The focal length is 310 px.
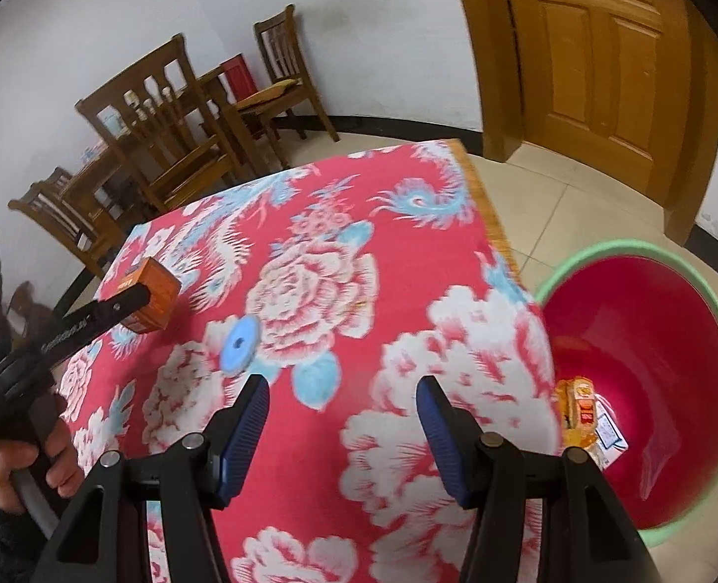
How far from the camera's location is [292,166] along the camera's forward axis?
5.396 ft

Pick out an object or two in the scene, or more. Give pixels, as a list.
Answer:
- red basin (645, 351)

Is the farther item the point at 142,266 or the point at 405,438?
the point at 142,266

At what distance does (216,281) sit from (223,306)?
0.039 m

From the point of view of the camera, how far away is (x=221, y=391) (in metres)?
0.195

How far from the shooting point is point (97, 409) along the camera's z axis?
0.217 meters

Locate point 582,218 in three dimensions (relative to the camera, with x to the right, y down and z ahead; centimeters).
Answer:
(81.9, -27.2, 87.2)

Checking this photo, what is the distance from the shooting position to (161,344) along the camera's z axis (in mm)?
244

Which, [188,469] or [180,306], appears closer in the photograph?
[188,469]

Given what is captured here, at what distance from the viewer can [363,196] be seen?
0.955 feet

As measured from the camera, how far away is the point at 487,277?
19.3 cm

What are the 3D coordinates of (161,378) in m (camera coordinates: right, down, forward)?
(-0.173, 0.075, 0.218)

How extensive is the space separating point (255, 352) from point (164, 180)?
1013 millimetres

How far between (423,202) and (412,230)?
0.039m

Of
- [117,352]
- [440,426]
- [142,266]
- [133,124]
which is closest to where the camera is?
[440,426]

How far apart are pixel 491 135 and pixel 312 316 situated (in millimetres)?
1272

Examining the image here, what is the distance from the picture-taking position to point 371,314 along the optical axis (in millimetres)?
203

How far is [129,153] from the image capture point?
0.754 metres
